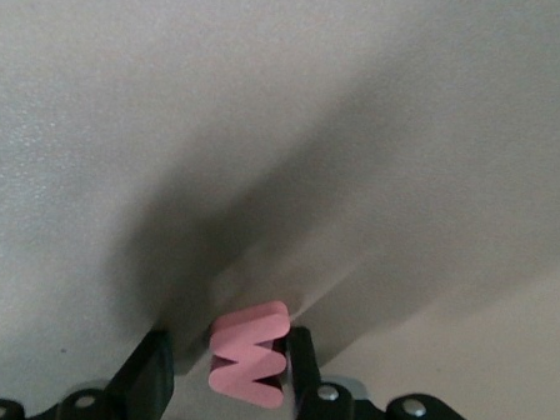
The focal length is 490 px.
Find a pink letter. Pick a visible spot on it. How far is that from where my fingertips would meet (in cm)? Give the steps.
Where the fingertips would meet: at (226, 350), depth ≈ 16.4 cm
Pink letter: at (250, 355), depth ≈ 14.7 cm
Forward = object depth − fingertip depth = 14.7 − 16.4 = -1.7 cm
Right of the fingertips ≈ 0.8 cm
Down from the fingertips ≈ -0.5 cm
Total distance = √(forward² + right² + down²) = √((-1.7)² + 0.8² + (-0.5)²) = 1.9 cm
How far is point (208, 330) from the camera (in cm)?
15.4
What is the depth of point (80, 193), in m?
0.137
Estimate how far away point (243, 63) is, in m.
0.127
